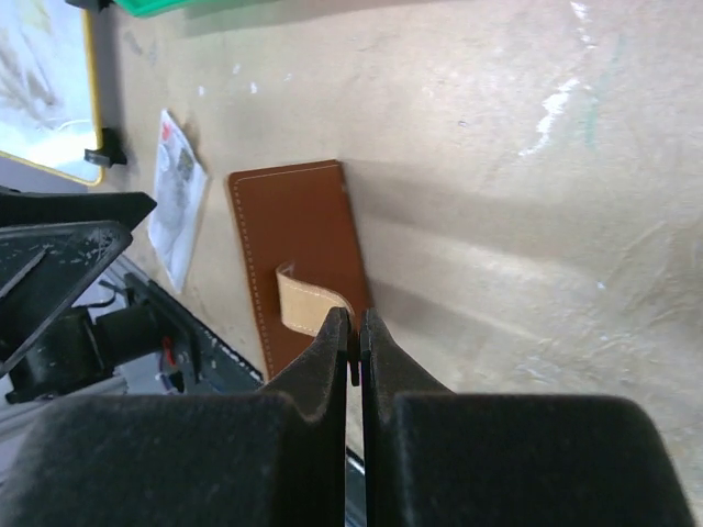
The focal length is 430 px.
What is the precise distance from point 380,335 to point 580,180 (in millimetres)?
90

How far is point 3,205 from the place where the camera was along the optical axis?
0.26 meters

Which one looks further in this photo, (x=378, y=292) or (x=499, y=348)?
(x=378, y=292)

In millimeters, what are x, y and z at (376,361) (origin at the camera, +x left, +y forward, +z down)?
(-4, 94, 20)

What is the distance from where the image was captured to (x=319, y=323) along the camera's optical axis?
16.6 centimetres

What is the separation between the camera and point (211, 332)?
1.436 feet

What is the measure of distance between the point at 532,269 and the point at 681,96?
72 millimetres

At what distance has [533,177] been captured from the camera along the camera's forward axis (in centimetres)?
15.7

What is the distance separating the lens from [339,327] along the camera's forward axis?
12.0 centimetres

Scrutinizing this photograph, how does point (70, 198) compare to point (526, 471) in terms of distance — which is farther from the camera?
point (70, 198)

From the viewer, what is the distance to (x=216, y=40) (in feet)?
0.92

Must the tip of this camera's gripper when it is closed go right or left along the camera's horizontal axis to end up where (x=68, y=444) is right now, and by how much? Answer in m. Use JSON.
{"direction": "left", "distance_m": 0.021}

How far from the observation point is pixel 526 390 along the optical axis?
0.18 m

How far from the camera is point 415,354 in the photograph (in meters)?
0.23

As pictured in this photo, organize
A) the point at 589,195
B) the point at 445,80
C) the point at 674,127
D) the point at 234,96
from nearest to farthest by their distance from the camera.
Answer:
the point at 674,127
the point at 589,195
the point at 445,80
the point at 234,96

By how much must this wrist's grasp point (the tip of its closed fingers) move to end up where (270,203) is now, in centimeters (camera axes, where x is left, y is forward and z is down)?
(3.6, 3.5, -4.4)

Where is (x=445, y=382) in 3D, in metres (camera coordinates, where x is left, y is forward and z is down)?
(-0.044, 0.219, 0.058)

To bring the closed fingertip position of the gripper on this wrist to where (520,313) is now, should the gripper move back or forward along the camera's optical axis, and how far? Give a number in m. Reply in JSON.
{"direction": "forward", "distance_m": 0.027}

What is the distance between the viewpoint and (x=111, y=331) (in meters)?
0.47

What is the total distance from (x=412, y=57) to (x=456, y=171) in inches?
2.02

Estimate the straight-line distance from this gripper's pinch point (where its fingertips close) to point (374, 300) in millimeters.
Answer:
91

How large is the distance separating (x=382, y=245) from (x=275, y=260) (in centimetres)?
6.2

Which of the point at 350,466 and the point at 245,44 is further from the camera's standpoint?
the point at 245,44

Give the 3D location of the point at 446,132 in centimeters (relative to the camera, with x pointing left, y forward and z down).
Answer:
(-3.6, 17.8, -5.7)

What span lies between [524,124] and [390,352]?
0.10m

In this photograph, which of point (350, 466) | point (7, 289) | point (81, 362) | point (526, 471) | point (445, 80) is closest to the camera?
point (526, 471)

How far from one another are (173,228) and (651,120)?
0.39 metres
